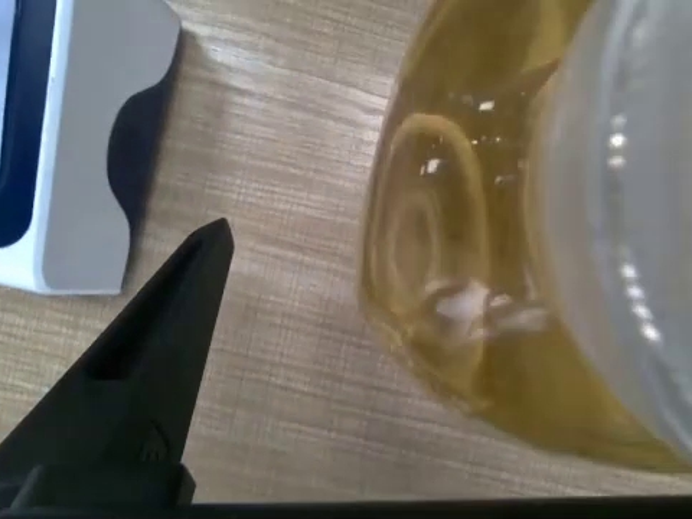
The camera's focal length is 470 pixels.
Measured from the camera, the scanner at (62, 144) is 166 millimeters away.
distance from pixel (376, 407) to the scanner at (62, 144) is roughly 159 millimeters
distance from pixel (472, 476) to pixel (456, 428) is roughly 24 millimeters
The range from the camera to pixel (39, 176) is 165 millimeters.
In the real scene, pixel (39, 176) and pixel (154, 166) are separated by 57 millimeters, point to point.
